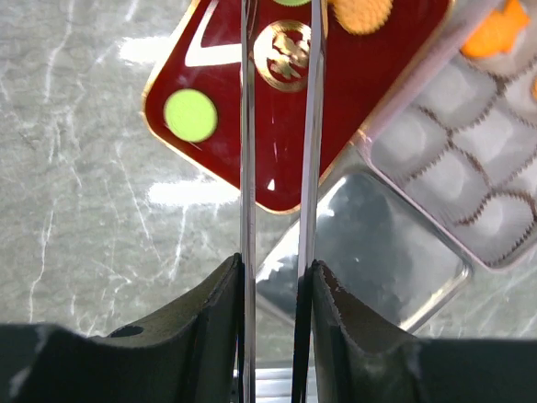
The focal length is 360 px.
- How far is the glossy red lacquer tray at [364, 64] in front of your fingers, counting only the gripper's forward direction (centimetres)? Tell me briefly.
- Still 21.8 cm.
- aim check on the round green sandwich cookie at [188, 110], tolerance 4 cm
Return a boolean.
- False
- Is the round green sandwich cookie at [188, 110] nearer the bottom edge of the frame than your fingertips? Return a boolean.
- False.
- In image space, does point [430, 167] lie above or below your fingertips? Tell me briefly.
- Point [430, 167] appears above the fingertips in the 2D image.
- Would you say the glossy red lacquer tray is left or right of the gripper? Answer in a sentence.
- I'd say right.
